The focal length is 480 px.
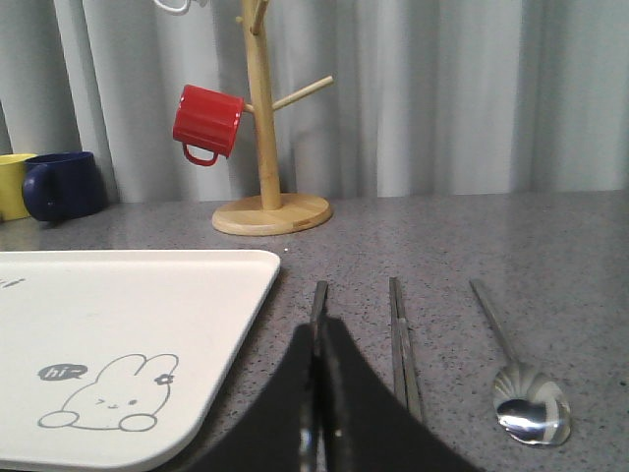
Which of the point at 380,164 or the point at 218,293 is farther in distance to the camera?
the point at 380,164

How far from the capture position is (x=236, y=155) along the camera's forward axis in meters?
0.687

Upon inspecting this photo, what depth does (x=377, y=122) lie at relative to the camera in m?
0.649

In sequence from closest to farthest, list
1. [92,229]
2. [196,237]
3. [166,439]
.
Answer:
[166,439], [196,237], [92,229]

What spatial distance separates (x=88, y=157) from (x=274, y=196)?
276 millimetres

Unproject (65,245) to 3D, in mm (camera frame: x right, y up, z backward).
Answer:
(-278, -23, -550)

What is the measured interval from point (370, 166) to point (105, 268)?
36.7 cm

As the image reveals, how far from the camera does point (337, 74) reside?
637 millimetres

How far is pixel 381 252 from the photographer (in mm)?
479

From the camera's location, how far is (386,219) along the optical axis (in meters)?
0.575

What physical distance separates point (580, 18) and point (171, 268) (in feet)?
1.812

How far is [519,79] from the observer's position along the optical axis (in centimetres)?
60.5

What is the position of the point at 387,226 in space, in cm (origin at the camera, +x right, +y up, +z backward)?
(8.7, -0.2, -55.2)

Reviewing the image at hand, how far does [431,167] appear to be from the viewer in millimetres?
666

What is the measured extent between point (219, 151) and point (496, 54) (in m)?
0.359

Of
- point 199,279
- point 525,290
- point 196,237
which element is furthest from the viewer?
point 196,237

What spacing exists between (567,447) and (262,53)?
464 mm

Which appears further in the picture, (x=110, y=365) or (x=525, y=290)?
(x=525, y=290)

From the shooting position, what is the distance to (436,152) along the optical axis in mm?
659

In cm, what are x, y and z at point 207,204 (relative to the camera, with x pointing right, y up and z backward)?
(-14.8, 2.9, -68.9)

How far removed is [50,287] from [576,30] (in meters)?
0.643

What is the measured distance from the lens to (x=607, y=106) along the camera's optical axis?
60.4 cm

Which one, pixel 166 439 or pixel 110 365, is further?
pixel 110 365
